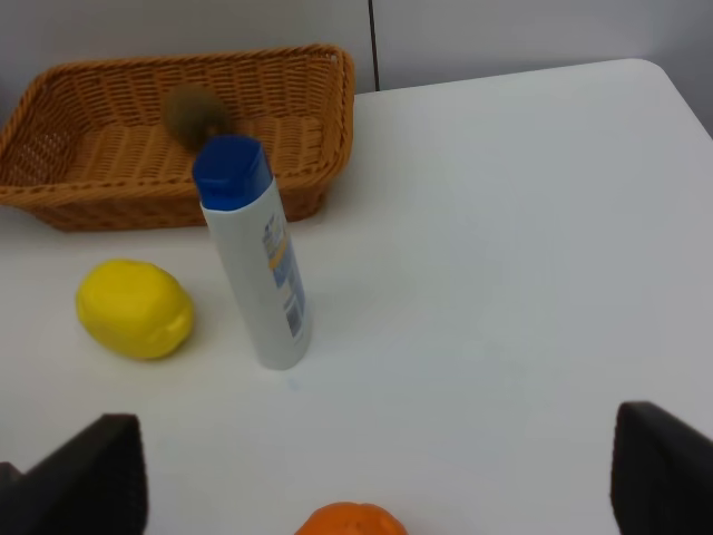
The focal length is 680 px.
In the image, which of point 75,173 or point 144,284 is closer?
point 144,284

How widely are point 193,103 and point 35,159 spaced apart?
14.4 cm

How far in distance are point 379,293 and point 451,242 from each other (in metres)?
0.076

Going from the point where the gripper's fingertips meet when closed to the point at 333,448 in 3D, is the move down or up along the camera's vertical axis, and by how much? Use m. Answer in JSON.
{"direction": "down", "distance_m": 0.081}

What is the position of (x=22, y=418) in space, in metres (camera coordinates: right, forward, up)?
(-0.221, 0.451, -0.099)

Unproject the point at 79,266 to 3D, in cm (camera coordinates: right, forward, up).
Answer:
(-22.3, 54.5, 0.1)

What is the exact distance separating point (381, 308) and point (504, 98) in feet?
0.924

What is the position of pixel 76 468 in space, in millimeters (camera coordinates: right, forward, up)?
(-44, 106, -31)

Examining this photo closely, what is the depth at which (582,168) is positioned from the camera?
1.903 feet

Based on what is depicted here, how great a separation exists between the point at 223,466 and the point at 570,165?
0.375 m

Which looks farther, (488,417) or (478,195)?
(478,195)

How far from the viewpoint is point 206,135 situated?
2.047 ft

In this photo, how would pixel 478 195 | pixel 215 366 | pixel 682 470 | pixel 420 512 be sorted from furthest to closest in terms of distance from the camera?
pixel 478 195
pixel 215 366
pixel 420 512
pixel 682 470

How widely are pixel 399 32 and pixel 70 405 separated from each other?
1.456 feet

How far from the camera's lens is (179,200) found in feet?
1.718

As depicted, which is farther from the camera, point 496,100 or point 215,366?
point 496,100

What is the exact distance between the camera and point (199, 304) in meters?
0.509

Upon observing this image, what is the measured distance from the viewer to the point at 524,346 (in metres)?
0.462

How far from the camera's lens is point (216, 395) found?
45.3 centimetres

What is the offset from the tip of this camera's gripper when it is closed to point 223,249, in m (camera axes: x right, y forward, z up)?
(-0.078, 0.258, 0.041)

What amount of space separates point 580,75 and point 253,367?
44.1cm

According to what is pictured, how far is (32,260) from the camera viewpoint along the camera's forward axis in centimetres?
55.4

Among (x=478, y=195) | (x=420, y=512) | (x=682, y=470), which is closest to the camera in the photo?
(x=682, y=470)

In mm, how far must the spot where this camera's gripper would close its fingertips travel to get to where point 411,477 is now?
300

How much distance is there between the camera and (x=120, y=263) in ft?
1.514

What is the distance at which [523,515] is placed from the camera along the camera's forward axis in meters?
0.384

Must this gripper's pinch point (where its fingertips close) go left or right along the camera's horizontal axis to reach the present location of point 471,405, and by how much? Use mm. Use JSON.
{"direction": "right", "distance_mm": 69}
